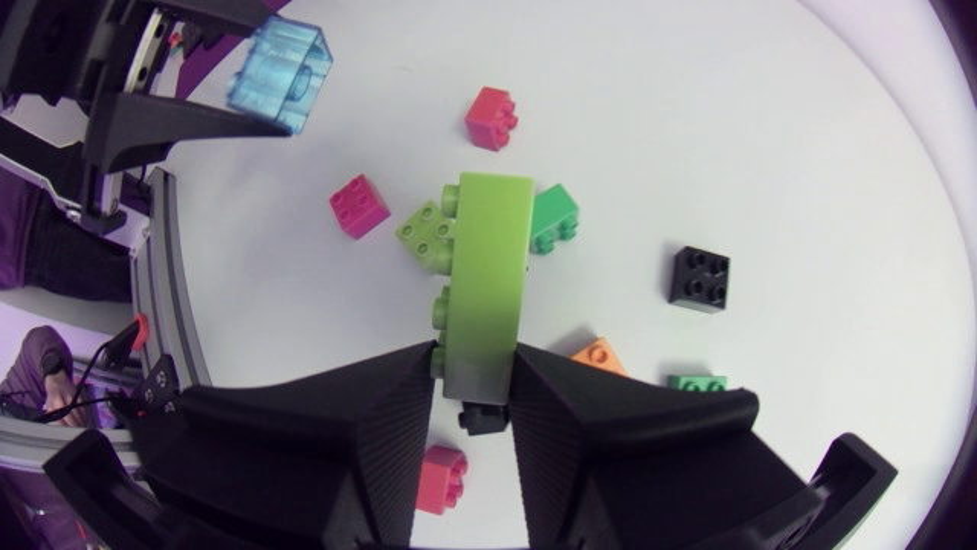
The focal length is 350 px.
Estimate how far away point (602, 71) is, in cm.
23.6
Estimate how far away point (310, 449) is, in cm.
4.0
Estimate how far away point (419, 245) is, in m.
0.200
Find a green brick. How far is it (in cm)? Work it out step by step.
Pixel: (554, 207)
Opposite edges: (552, 249), (558, 183)
Size in pixels = √((558 − 552)² + (249 − 183)²) = 66 px
True size ≈ 3.7 cm
Distance = focal length × true size ÷ size in pixels = 350 × 3.7 ÷ 66 = 19.6 cm
